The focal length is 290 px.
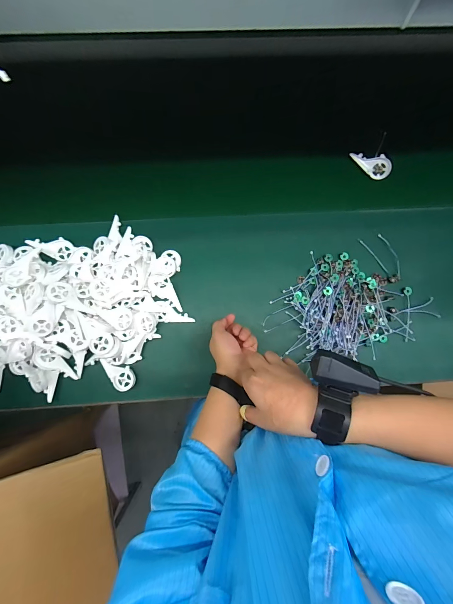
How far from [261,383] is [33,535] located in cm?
40.7

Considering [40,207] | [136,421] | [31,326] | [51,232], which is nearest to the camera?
[31,326]

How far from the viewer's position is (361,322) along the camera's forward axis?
0.60m

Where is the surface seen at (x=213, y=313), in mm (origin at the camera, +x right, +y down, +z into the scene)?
(-27, 25, 618)

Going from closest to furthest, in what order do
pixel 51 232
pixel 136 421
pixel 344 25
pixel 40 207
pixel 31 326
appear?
pixel 344 25, pixel 31 326, pixel 51 232, pixel 40 207, pixel 136 421

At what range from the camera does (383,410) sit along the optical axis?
1.013 feet

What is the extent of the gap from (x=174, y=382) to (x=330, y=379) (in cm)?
37.8

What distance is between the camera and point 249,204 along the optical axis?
87.4 centimetres

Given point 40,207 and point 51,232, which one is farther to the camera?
point 40,207

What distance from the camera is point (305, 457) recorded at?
0.991 ft

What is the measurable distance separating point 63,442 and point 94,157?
0.69 m

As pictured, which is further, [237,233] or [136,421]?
[136,421]

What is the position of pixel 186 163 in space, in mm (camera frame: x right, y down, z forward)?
(-112, -392, 809)

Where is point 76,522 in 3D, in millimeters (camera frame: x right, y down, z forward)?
(-230, 339, 439)

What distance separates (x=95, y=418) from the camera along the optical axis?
1.09m

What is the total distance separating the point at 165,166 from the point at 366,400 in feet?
2.52

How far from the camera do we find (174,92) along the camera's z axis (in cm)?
69.1

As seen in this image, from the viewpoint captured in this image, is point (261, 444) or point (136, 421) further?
point (136, 421)

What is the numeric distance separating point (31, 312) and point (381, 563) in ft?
2.05

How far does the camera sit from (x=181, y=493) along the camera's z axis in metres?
0.32

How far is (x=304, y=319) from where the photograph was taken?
59.4 centimetres

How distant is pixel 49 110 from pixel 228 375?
2.266 feet

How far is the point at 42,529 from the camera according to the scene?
16.59 inches
